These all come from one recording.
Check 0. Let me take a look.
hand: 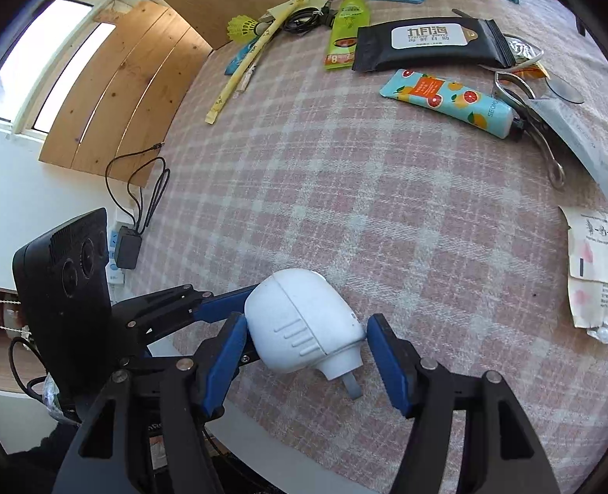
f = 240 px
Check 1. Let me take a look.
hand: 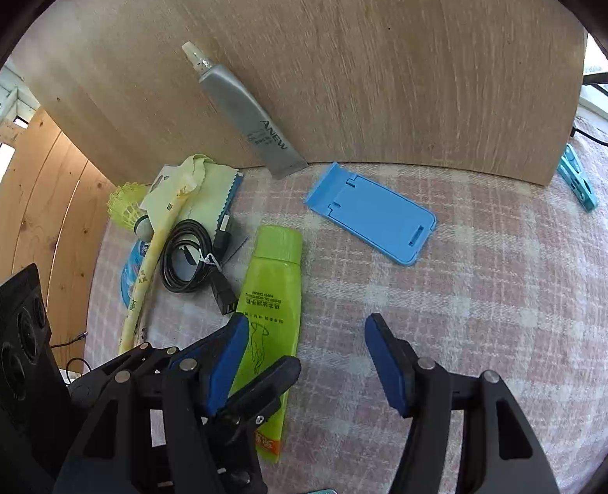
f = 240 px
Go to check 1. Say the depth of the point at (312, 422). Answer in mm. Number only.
114
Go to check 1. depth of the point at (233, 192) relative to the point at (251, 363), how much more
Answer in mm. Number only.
64
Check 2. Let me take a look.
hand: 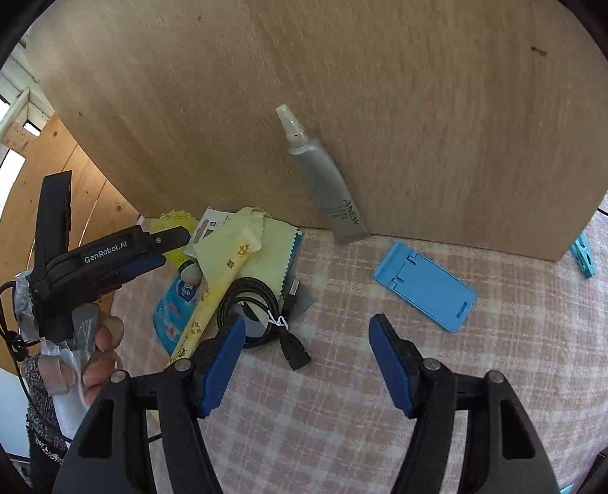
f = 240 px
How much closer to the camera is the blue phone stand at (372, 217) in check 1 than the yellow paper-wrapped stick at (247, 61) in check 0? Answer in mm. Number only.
111
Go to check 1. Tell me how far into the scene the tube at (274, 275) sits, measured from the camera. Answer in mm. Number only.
133
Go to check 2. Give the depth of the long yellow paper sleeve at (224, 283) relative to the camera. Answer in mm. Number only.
189
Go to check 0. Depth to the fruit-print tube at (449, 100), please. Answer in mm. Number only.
111
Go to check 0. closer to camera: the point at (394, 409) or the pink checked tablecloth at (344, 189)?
point at (394, 409)
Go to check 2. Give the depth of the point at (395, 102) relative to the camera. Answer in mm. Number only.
92
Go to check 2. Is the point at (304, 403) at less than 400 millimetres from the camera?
Yes.
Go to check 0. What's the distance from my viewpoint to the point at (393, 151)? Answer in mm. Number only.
142
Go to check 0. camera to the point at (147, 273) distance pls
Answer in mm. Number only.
310
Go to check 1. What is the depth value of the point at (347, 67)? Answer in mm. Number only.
93
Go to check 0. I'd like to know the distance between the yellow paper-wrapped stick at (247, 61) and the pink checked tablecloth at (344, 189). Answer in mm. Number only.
256
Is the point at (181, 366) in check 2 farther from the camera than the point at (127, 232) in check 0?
No.
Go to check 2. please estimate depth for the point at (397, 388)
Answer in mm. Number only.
69
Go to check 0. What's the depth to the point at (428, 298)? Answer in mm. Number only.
117
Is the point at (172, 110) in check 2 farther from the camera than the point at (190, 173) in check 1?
No.
